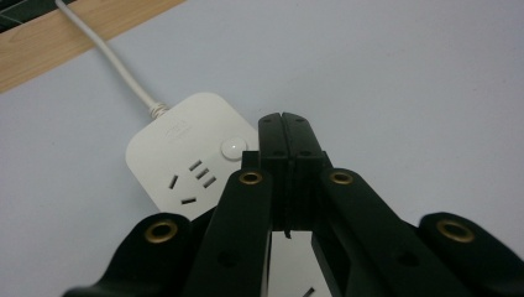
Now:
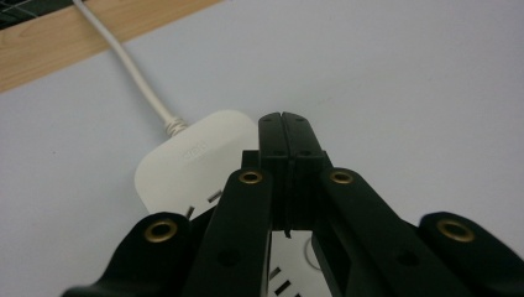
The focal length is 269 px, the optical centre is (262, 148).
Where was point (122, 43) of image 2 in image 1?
[107, 41]
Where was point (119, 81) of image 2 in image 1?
[106, 75]
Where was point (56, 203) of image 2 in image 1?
[58, 187]
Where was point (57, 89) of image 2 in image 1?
[50, 87]
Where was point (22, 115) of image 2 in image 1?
[20, 113]
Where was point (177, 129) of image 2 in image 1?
[160, 112]
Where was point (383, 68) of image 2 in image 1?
[348, 47]
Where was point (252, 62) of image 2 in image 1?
[228, 50]
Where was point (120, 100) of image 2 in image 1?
[109, 93]
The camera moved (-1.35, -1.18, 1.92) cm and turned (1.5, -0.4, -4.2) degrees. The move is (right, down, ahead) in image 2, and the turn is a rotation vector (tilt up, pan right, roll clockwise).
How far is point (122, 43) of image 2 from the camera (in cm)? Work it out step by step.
Match in image 1: (107, 41)
Lens distortion: small
Without the rotation = (107, 41) rotated by (-1.5, 0.4, 4.2) degrees = (119, 39)
Shift in y = 39 - 43 = -4 px, too small to triangulate
Depth ~ 21.1 cm
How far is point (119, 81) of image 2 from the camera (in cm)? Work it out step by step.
Match in image 1: (106, 75)
Lens distortion: small
Without the rotation = (106, 75) rotated by (-1.5, 0.4, 4.2) degrees = (115, 72)
Shift in y = 72 - 81 = -9 px, too small to triangulate
Depth ~ 19.4 cm
